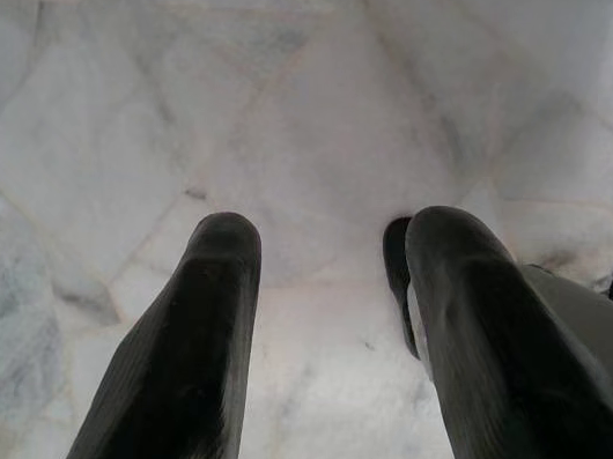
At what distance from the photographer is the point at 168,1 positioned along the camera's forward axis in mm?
671

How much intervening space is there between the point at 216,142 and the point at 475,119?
35.6cm

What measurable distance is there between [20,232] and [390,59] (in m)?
0.604

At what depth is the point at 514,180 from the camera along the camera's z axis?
24.84 inches

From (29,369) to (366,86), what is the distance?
65.8cm

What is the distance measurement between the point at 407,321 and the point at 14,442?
2.072 feet

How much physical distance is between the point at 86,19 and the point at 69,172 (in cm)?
22.9

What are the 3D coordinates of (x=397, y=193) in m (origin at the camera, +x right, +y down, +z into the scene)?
(0.122, -0.049, 0.647)

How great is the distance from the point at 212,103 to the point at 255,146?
88mm

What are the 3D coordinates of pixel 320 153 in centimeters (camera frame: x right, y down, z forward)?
(1.9, -10.5, 65.5)

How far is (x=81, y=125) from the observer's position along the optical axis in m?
0.701

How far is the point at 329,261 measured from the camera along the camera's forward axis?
664mm

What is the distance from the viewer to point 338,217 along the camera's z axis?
658 millimetres

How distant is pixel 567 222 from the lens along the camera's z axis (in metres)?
0.630

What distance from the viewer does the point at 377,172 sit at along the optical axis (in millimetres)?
648

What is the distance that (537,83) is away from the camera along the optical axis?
617mm

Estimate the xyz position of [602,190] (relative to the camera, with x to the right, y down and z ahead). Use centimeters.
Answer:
(38.6, -5.2, 62.3)

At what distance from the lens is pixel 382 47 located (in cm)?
63.6
